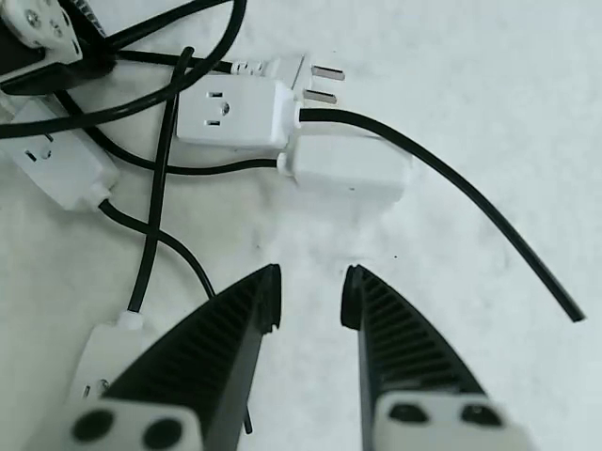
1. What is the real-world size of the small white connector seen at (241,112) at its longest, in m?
0.05m.
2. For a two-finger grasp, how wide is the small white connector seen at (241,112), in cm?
3cm.
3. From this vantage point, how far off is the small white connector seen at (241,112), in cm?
18cm.
